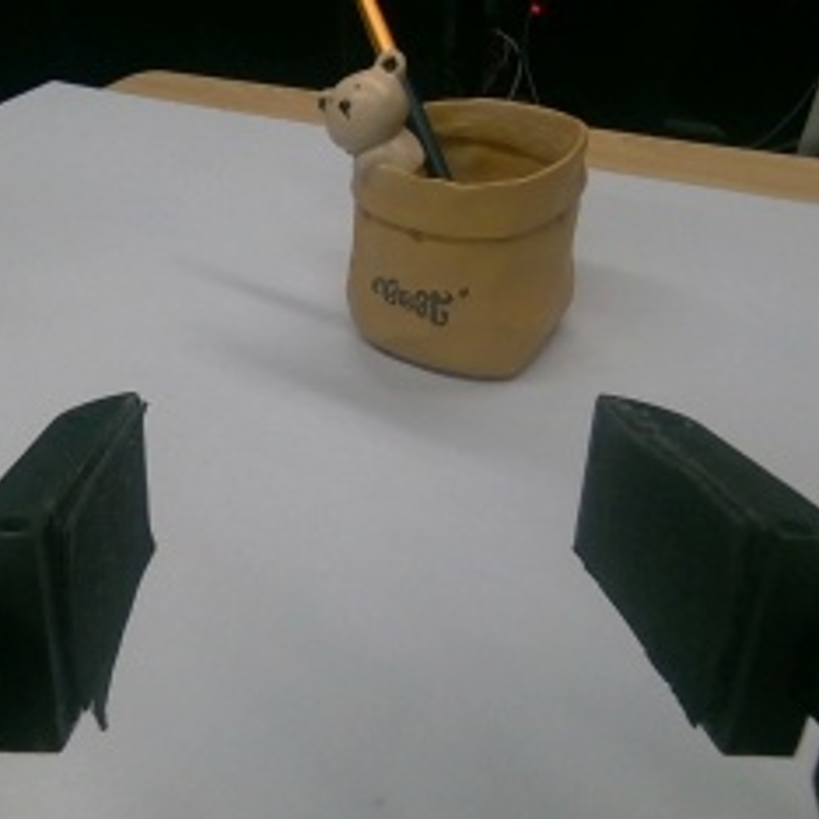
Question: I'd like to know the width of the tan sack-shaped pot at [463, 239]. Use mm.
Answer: 73 mm

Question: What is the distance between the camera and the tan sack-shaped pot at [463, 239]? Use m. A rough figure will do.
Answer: 0.24 m

